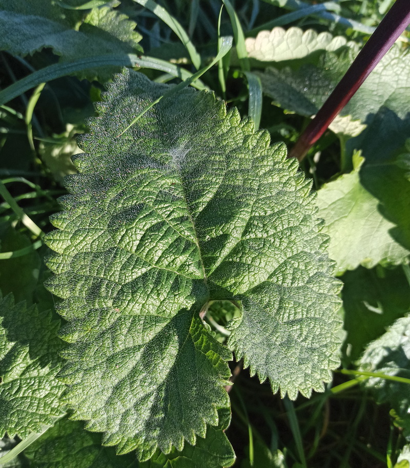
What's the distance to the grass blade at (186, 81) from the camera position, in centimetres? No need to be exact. 30 centimeters
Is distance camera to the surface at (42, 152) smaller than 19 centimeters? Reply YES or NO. NO
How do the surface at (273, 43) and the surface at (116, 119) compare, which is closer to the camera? The surface at (116, 119)
